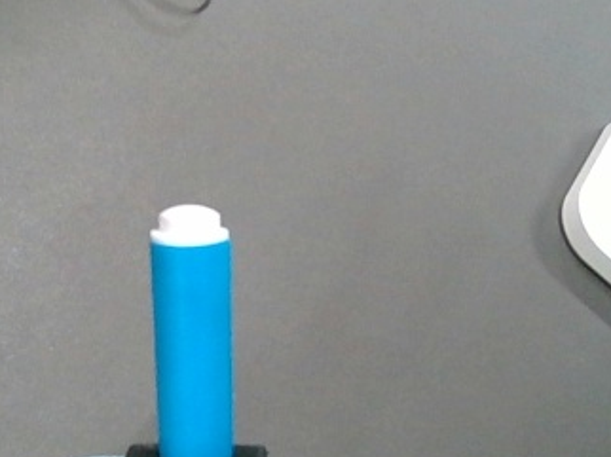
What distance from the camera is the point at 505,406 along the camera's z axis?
352 millimetres

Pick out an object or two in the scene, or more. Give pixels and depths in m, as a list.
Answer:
- blue marker (192,372): 0.137 m

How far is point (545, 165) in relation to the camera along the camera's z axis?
16.88 inches

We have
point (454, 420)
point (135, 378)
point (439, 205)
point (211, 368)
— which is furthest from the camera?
point (439, 205)

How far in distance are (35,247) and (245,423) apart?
0.112 meters

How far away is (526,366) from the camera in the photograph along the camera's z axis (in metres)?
0.366

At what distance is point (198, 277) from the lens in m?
0.133

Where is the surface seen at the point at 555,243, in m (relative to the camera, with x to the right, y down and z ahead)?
(0.132, 0.008, 0.408)

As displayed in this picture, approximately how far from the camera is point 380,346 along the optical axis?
33.8 centimetres

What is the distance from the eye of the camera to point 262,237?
1.102 feet

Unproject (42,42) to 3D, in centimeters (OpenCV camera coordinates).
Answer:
(-12.2, -8.6, 33.0)

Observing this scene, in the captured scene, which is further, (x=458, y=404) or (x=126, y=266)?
(x=458, y=404)

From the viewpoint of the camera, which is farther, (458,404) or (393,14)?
(393,14)

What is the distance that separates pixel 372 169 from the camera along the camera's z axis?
0.378m

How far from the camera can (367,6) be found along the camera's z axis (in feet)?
1.389

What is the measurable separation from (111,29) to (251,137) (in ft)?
0.281

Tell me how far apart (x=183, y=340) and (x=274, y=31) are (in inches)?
11.12

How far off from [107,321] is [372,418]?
0.122 m
